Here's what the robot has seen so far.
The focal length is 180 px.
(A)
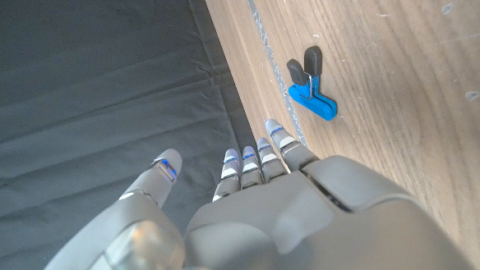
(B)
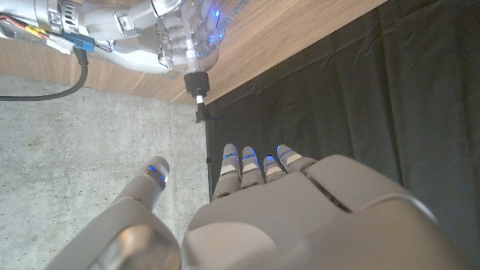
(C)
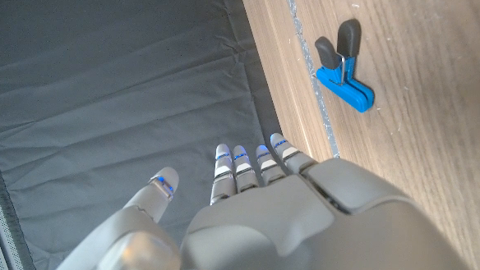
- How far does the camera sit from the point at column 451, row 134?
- approx. 11 centimetres
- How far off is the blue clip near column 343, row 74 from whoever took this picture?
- approx. 17 centimetres
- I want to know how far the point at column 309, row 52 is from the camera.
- approx. 25 centimetres
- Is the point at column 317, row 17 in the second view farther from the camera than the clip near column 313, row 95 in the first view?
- yep
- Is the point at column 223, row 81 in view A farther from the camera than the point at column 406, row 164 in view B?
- yep
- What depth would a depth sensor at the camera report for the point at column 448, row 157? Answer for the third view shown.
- approx. 11 centimetres
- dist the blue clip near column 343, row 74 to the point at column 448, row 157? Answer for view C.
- approx. 9 centimetres
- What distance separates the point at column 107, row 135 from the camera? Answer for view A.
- approx. 52 centimetres
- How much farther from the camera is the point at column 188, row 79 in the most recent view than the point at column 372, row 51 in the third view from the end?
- 40 centimetres
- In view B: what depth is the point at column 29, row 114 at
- approx. 59 centimetres
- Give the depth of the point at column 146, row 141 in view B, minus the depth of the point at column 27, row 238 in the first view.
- 31 centimetres
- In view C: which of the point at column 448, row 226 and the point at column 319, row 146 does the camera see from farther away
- the point at column 319, row 146
